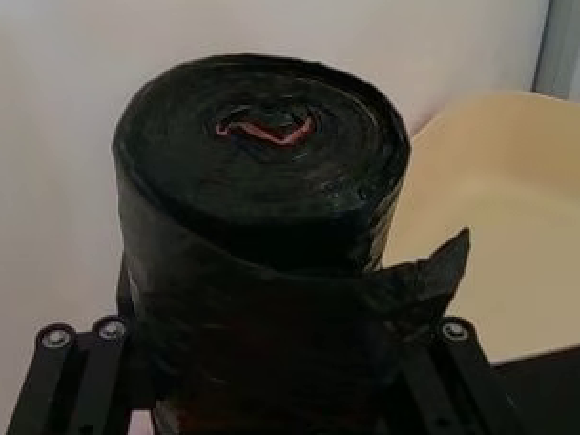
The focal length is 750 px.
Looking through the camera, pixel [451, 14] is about fifty-one centimetres away.
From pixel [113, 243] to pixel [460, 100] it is thirty-five centimetres.
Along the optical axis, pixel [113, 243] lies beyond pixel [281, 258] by fifteen centimetres.
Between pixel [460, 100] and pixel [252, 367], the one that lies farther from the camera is pixel [460, 100].
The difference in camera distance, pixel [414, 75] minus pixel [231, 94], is thirty-five centimetres.
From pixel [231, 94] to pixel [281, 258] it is four centimetres.
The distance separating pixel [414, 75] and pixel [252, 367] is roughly thirty-nine centimetres.
